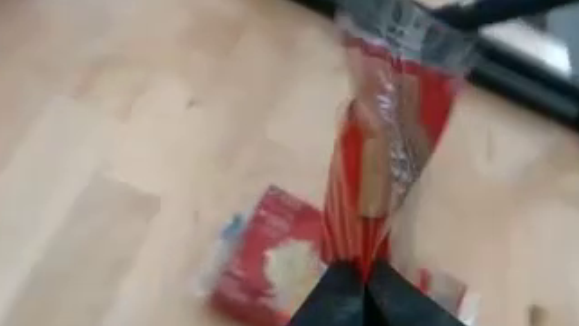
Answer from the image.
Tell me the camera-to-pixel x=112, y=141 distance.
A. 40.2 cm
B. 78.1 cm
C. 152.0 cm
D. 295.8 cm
A. 40.2 cm
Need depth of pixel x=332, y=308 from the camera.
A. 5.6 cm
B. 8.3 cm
B. 8.3 cm
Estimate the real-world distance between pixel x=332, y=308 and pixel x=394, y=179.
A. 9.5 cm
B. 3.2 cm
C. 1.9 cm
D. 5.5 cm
B. 3.2 cm
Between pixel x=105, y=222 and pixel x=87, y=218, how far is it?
1.1 cm
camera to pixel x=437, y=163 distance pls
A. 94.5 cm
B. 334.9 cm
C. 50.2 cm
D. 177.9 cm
C. 50.2 cm
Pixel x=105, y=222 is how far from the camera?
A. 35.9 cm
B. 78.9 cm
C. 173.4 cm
A. 35.9 cm
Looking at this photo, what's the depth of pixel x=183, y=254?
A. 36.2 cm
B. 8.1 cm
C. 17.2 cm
A. 36.2 cm
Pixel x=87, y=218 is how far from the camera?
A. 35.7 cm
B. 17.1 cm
A. 35.7 cm
